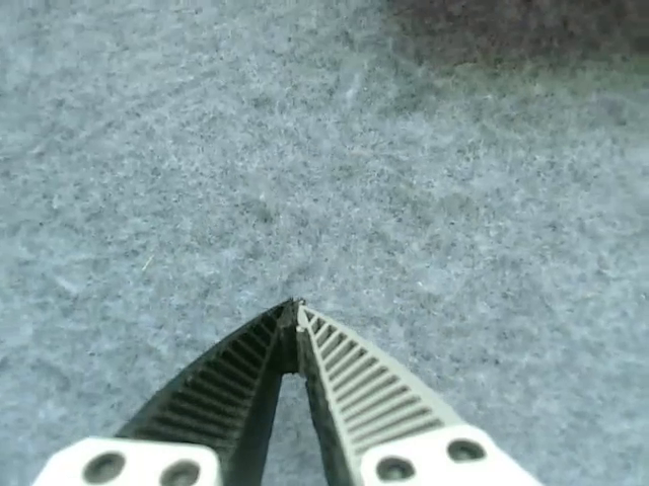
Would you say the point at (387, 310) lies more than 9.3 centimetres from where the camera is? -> yes
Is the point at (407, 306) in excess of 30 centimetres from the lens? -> no
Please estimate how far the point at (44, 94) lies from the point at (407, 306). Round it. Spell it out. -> fourteen centimetres
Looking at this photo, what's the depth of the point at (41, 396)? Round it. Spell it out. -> fourteen centimetres
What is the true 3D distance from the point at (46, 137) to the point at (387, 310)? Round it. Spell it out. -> twelve centimetres
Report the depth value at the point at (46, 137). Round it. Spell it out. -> fifteen centimetres
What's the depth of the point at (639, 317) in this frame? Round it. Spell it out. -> thirteen centimetres
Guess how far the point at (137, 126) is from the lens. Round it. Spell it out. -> fifteen centimetres
